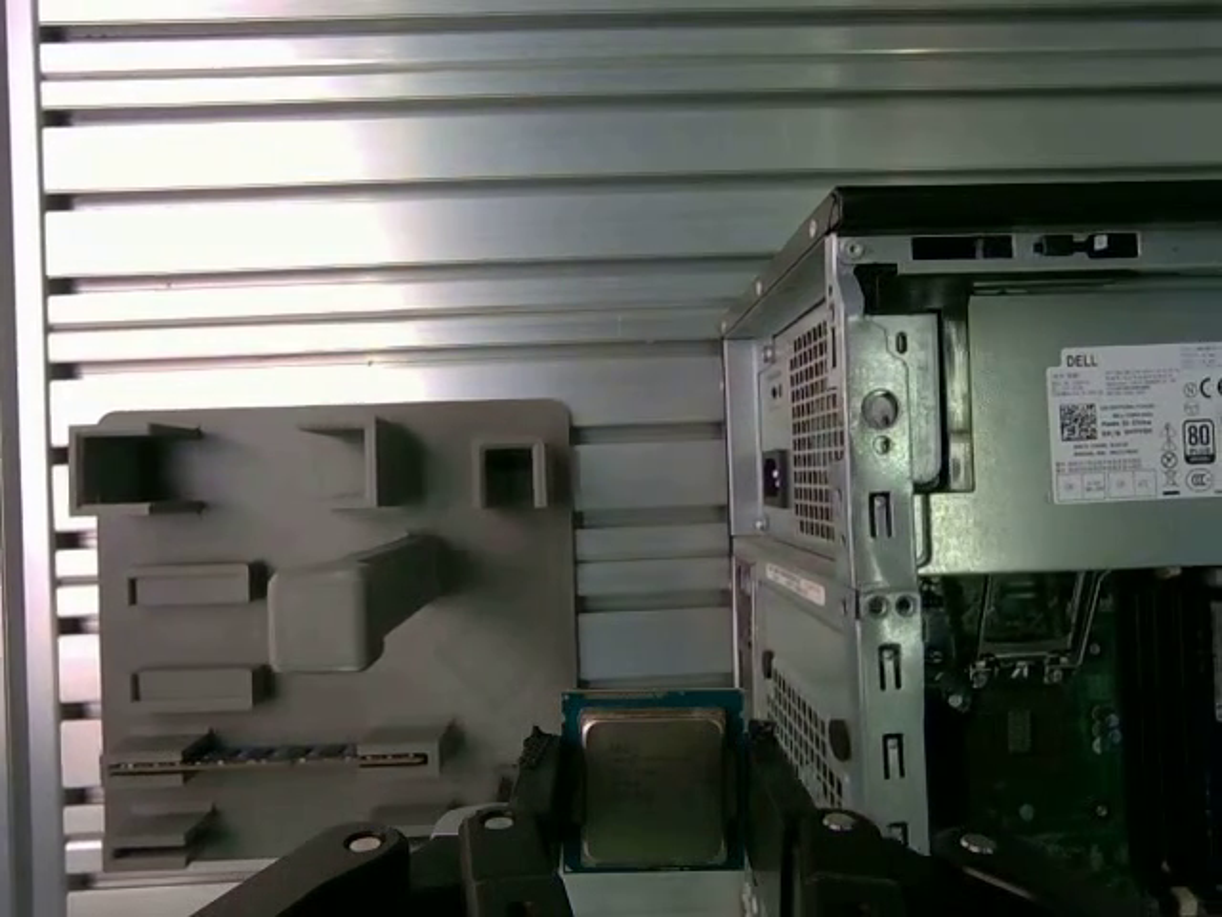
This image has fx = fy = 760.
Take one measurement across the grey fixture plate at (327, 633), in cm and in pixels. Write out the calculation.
Physical size ~ 21.8 cm
Opposite edges: (101, 643), (573, 603)
Size in pixels = sqrt((573 - 101)**2 + (643 - 603)**2) = 474 px
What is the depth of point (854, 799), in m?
0.19
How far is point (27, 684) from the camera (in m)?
0.35
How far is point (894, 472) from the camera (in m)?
0.19
